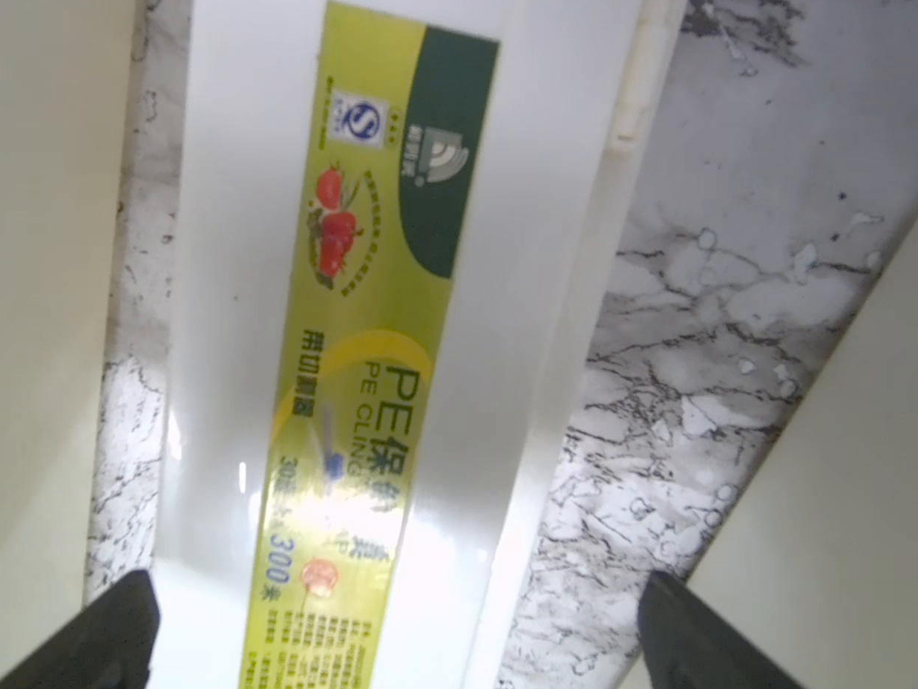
Hey, is the yellow label at <401, 86> within 4 cm of your fingertips right now? True or false? false
